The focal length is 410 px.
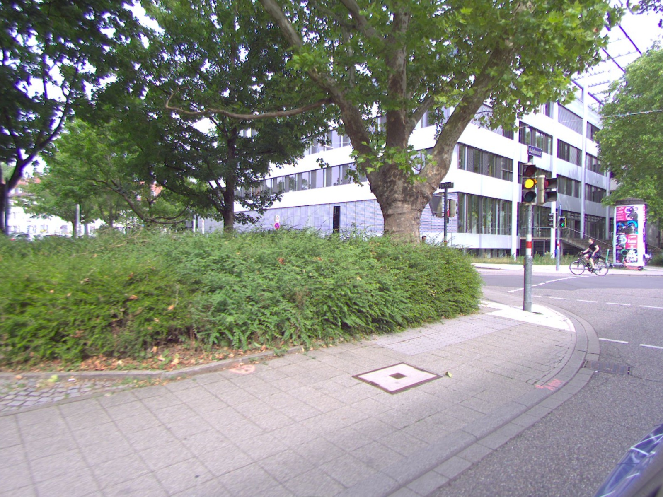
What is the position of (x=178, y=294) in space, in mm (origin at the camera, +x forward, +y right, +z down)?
(4964, -1877, 544)

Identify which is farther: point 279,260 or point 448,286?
point 448,286

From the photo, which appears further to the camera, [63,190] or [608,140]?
[608,140]

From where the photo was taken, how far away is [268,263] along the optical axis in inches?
249

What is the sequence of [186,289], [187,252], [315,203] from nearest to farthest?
[186,289] → [187,252] → [315,203]

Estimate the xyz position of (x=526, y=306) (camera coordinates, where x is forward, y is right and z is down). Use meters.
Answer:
(9.60, 4.42, 1.27)

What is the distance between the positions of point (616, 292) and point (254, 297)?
12.0 m

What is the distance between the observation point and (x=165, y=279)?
16.4ft

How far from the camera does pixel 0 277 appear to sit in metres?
4.51

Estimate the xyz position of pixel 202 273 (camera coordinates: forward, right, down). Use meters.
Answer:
(5.58, -1.78, 0.33)

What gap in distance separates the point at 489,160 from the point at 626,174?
402 inches

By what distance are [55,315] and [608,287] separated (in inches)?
606

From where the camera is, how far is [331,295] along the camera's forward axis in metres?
5.91

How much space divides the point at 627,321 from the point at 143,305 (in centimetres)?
889

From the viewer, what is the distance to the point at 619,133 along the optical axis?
102 ft

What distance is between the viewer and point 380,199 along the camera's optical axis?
841 cm

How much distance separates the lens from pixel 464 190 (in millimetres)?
33060

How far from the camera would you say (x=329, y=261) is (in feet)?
22.1

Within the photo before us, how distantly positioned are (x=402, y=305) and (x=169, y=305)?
3523 mm

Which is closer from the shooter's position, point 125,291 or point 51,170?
point 125,291

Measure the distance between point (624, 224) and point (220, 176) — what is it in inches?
945

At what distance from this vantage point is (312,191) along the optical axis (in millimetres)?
45254

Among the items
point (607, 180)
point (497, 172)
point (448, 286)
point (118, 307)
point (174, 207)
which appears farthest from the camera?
point (607, 180)
